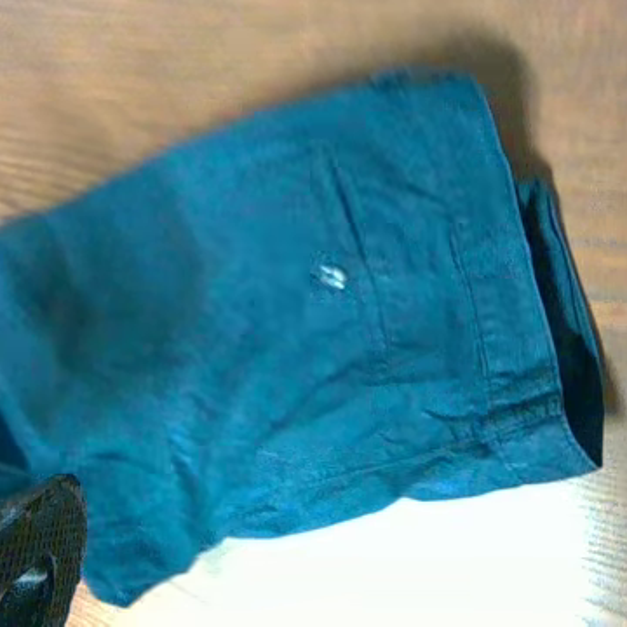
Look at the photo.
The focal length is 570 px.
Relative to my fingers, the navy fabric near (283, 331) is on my left.
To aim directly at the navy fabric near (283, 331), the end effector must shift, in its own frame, down.
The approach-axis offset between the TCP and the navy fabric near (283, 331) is 25.3 centimetres.
